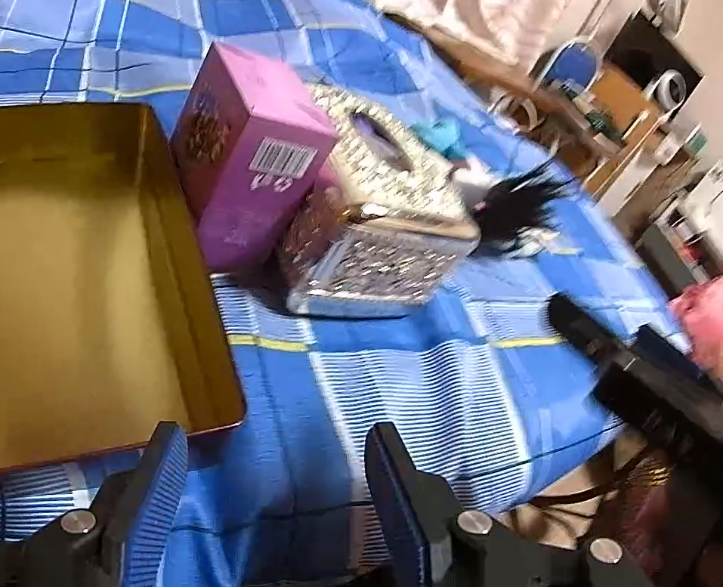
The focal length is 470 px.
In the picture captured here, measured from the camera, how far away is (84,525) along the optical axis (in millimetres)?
67

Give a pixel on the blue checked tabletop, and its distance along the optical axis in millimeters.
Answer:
[399, 386], 321 millimeters

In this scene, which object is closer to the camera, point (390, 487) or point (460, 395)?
point (390, 487)

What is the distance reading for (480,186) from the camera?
0.515 metres

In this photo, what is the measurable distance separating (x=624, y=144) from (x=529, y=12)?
0.892 m

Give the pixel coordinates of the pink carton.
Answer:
(255, 159)

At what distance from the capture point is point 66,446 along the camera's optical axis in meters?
0.194

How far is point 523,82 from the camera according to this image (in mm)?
1336

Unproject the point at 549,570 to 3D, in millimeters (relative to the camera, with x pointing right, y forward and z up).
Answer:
(38, 71, -51)

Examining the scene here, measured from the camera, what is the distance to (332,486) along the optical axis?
243mm

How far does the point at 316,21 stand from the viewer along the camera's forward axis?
0.728 metres

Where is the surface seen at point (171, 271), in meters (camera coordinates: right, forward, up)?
(-0.121, 0.280, 0.015)

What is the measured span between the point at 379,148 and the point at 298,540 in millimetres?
259

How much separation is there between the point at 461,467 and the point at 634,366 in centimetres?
19.5

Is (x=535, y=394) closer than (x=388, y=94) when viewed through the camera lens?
Yes

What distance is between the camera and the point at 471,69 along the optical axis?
43.81 inches

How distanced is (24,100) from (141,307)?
0.932 ft

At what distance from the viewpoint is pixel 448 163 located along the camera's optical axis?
550mm

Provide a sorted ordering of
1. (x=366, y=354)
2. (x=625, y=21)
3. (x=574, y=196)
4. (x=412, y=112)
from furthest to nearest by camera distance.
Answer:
(x=625, y=21), (x=574, y=196), (x=412, y=112), (x=366, y=354)
